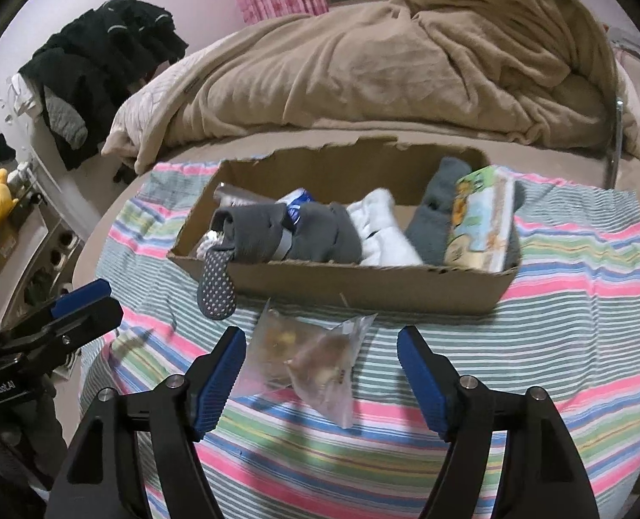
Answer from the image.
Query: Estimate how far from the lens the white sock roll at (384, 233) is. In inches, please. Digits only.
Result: 6.9
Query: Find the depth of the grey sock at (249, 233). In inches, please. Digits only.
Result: 5.7
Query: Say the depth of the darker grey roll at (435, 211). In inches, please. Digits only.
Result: 6.9
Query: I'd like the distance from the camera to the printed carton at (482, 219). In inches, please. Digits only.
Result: 4.9
